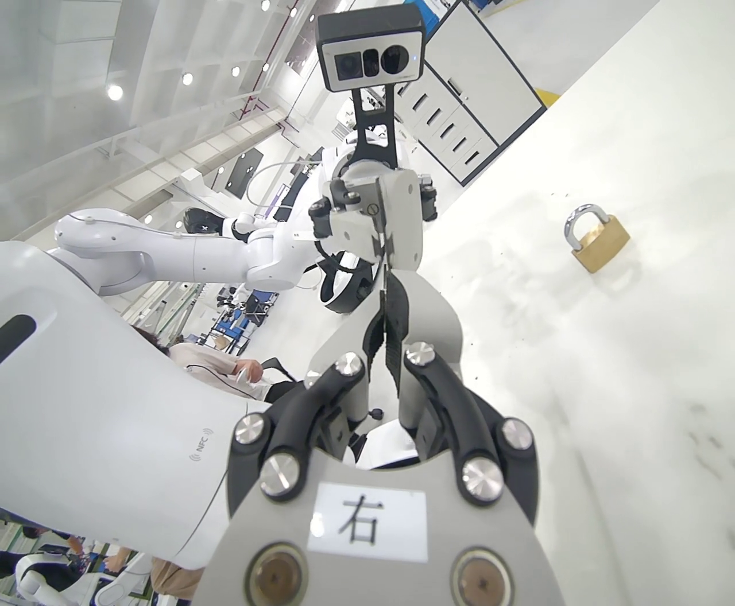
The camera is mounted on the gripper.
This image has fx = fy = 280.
1. Let me know the depth of the brass padlock at x=597, y=241.
236mm
2. Let me know the depth of the surface at x=476, y=191.
515mm
3. Let me know the depth of the white table at x=631, y=401.
179mm
